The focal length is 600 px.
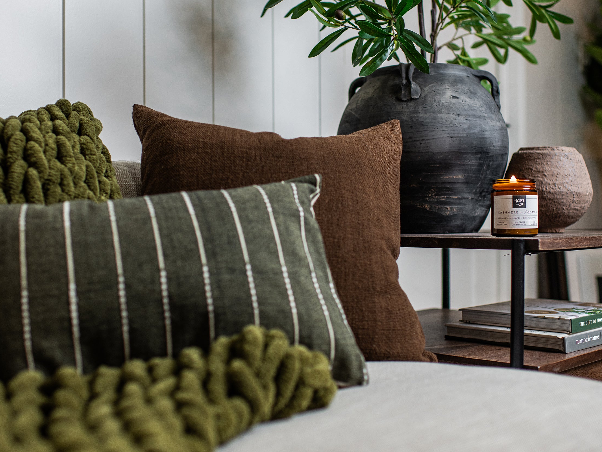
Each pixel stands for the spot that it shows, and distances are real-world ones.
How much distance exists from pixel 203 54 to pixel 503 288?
1.52 metres

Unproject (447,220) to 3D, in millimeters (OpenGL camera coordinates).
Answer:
(305, 11, -1249)

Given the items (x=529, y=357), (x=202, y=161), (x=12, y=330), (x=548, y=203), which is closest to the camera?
(x=12, y=330)

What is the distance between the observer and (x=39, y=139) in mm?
785

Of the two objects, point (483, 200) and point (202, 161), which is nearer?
point (202, 161)

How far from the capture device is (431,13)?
1402 millimetres

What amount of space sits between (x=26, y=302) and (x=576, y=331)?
962 mm

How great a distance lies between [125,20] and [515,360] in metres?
1.02

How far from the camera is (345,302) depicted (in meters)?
0.85

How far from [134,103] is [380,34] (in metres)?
0.52

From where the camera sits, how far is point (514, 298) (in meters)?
0.97

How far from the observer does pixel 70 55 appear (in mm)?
1191

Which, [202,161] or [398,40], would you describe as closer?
[202,161]

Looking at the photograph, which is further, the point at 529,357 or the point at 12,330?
the point at 529,357

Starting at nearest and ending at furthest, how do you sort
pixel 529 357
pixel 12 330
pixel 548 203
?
pixel 12 330, pixel 529 357, pixel 548 203

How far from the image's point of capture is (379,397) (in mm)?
652

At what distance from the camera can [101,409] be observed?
490 millimetres

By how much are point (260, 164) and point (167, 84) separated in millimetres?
553

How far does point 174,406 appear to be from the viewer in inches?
20.3

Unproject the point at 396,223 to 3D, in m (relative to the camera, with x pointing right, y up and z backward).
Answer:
(0.16, 0.00, -0.97)

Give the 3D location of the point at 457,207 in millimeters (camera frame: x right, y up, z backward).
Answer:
(325, 39, -1246)

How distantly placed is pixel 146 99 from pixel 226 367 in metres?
0.89

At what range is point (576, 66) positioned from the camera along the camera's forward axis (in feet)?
8.79
